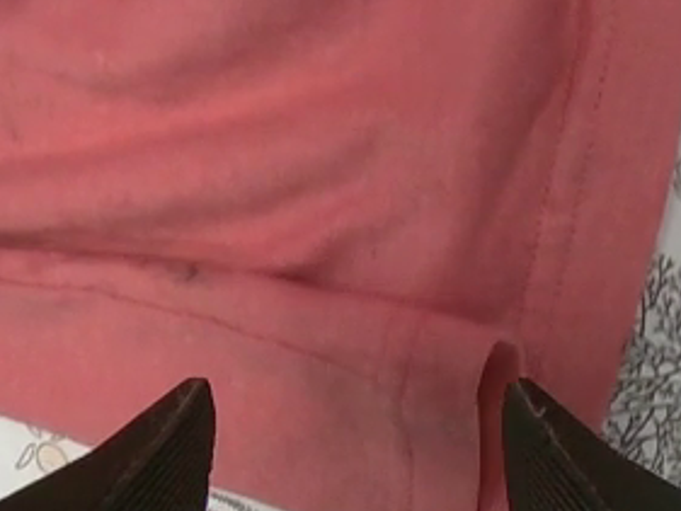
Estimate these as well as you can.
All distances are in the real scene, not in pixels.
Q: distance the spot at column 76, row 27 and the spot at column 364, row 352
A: approximately 90 mm
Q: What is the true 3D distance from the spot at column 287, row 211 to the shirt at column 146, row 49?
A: approximately 44 mm
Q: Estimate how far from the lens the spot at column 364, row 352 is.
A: approximately 183 mm
